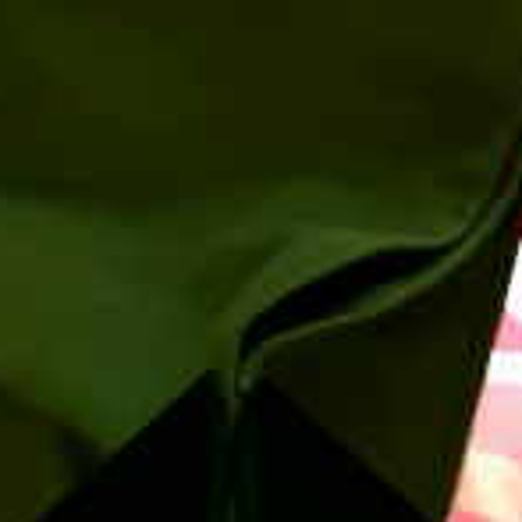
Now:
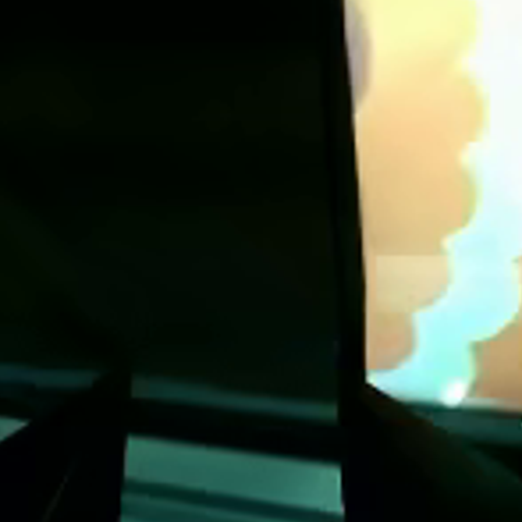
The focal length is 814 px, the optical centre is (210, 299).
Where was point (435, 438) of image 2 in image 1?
on the gripper
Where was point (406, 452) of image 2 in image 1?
on the gripper
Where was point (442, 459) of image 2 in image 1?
on the gripper
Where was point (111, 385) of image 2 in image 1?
on the gripper
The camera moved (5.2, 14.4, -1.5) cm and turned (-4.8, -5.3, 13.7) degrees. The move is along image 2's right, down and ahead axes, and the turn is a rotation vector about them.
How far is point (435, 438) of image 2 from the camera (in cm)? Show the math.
Match in image 1: it moves with the camera, so can't triangulate
Estimated depth ≈ 13.3 cm
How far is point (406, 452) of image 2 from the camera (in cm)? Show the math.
Match in image 1: it moves with the camera, so can't triangulate
Estimated depth ≈ 12.7 cm
